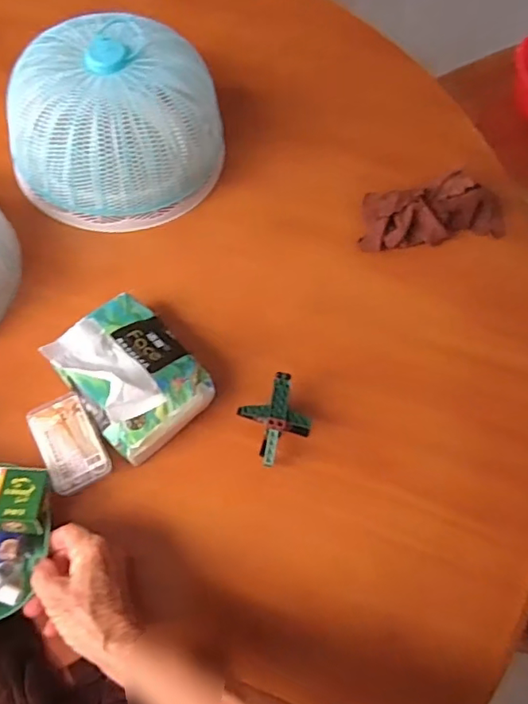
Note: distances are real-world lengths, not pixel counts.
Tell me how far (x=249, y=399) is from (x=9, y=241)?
29.7cm

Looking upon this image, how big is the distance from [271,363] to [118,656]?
29.8cm

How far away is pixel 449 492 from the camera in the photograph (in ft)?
1.775

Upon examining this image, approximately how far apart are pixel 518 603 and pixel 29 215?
2.035 feet

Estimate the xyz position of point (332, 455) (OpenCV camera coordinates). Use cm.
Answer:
(6.4, 9.9, 54.1)

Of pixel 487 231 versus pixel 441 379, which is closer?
pixel 441 379

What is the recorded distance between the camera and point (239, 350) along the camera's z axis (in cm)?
57.4

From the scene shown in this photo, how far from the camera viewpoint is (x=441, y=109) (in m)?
0.710

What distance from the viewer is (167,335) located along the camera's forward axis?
20.50 inches

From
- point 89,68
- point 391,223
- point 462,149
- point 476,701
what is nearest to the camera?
point 476,701

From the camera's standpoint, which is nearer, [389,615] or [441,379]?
[389,615]

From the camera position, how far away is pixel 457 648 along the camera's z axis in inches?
18.81

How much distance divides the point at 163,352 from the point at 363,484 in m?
0.226

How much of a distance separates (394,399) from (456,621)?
202 millimetres

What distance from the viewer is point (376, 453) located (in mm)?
550

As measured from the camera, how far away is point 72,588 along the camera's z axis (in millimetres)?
396

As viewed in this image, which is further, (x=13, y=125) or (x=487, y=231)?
(x=487, y=231)

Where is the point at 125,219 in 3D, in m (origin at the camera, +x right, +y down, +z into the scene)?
(-0.155, -0.147, 0.597)

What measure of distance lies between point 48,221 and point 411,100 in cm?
47.4

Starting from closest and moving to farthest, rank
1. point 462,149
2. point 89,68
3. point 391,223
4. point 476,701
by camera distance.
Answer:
1. point 476,701
2. point 89,68
3. point 391,223
4. point 462,149

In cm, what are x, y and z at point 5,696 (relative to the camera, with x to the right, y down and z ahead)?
(-20.5, 27.2, 42.4)

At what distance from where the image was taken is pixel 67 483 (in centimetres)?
47.6

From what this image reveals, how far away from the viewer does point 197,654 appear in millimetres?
476
